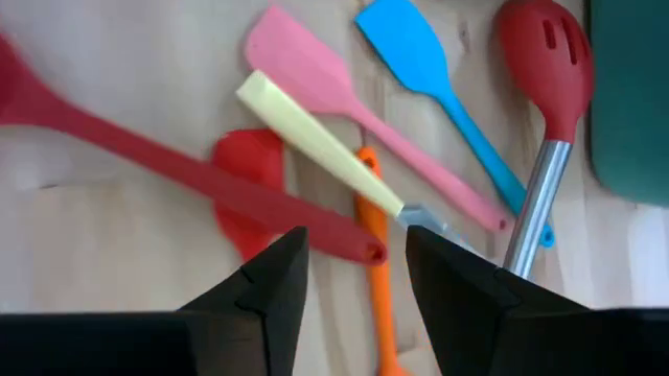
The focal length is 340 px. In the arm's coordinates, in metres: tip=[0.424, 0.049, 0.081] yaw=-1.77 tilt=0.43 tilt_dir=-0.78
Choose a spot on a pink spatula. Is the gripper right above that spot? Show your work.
Pink spatula: at (305, 68)
Spot straight below the gripper: (319, 220)
Gap right in the picture ≈ -0.006 m
Gap up in the picture ≈ 0.085 m
Picture right, in the arm's axes = (cos(yaw), sin(yaw)) = (cos(-1.77), sin(-1.77)) = (-0.198, -0.980)
Picture up, in the arm's axes = (-sin(yaw), cos(yaw)) = (0.980, -0.198)
Move = gap right × picture right + gap up × picture up = -0.006 × (-0.198, -0.980) + 0.085 × (0.980, -0.198) = (0.084, -0.011) m
Goal = tip + move = (0.424, 0.049) + (0.084, -0.011) = (0.508, 0.038) m
Distance to move = √(0.084² + (-0.011)²) = 0.085 m
Lined up (within 0.02 m)? 0.085 ≥ 0.02, so no
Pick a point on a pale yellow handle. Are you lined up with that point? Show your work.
Pale yellow handle: at (275, 108)
Spot straight below the gripper: (319, 220)
Gap right in the picture ≈ -0.023 m
Gap up in the picture ≈ 0.059 m
Picture right, in the arm's axes = (cos(yaw), sin(yaw)) = (cos(-1.77), sin(-1.77)) = (-0.198, -0.980)
Picture up, in the arm's axes = (-sin(yaw), cos(yaw)) = (0.980, -0.198)
Move = gap right × picture right + gap up × picture up = -0.023 × (-0.198, -0.980) + 0.059 × (0.980, -0.198) = (0.062, 0.011) m
Goal = tip + move = (0.424, 0.049) + (0.062, 0.011) = (0.486, 0.060) m
Distance to move = √(0.062² + 0.011²) = 0.063 m
Lined up (within 0.02 m)? 0.063 ≥ 0.02, so no
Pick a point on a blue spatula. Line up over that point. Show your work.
Blue spatula: at (393, 25)
Spot straight below the gripper: (319, 220)
Gap right in the picture ≈ 0.045 m
Gap up in the picture ≈ 0.113 m
Picture right, in the arm's axes = (cos(yaw), sin(yaw)) = (cos(-1.77), sin(-1.77)) = (-0.198, -0.980)
Picture up, in the arm's axes = (-sin(yaw), cos(yaw)) = (0.980, -0.198)
Move = gap right × picture right + gap up × picture up = 0.045 × (-0.198, -0.980) + 0.113 × (0.980, -0.198) = (0.102, -0.066) m
Goal = tip + move = (0.424, 0.049) + (0.102, -0.066) = (0.526, -0.017) m
Distance to move = √(0.102² + (-0.066)²) = 0.121 m
Already lined up (within 0.02 m)? 0.121 ≥ 0.02, so no
